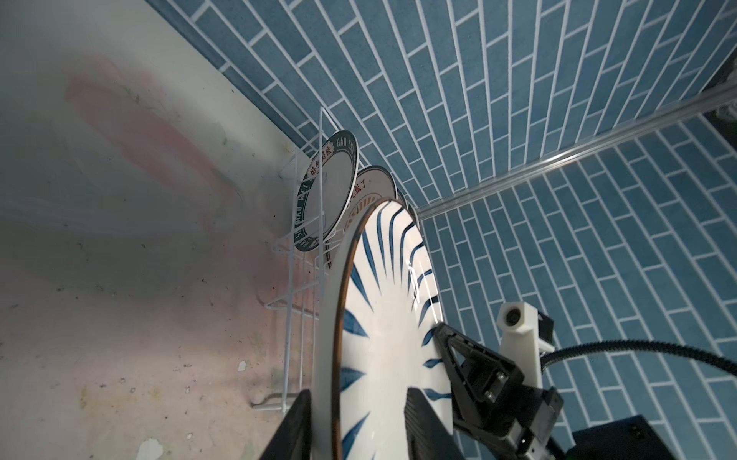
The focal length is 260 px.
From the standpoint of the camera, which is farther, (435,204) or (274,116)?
(435,204)

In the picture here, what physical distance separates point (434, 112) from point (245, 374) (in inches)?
22.35

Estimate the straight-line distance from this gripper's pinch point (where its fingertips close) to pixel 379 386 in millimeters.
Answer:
50

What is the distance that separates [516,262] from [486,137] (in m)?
0.32

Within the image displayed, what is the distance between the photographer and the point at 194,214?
297 mm

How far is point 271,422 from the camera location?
0.31 meters

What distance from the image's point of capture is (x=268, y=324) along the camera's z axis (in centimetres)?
34.5

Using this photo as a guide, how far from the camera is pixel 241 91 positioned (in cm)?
46.0

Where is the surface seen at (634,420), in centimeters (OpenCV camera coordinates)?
(23.1, 13.1, 21.5)

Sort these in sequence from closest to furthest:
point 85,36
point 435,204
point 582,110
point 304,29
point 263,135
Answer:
point 85,36 < point 304,29 < point 263,135 < point 582,110 < point 435,204

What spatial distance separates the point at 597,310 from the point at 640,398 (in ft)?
0.58

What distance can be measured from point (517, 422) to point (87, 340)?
330mm

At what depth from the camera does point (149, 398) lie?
215mm

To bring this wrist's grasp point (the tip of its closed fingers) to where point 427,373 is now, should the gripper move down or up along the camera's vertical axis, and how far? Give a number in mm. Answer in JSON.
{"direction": "down", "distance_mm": 42}

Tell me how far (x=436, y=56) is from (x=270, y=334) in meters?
0.51

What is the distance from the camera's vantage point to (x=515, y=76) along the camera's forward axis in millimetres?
509

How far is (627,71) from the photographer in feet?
1.74

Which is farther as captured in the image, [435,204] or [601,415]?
[435,204]

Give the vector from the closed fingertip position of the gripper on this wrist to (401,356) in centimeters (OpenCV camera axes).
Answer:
(3.1, 1.7, 8.4)

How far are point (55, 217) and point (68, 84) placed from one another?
121 mm

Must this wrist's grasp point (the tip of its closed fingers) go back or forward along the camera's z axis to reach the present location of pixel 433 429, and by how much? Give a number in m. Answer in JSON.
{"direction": "back", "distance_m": 0.023}

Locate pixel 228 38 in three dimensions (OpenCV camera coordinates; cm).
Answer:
(-19.6, -30.1, 39.0)

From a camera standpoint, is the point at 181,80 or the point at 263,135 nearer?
the point at 181,80

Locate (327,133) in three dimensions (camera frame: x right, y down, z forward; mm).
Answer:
(-70, -242, 569)

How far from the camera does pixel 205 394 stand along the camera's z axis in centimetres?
25.4

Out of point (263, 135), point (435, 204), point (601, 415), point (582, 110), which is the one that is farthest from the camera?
point (435, 204)

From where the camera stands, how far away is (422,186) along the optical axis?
0.79m
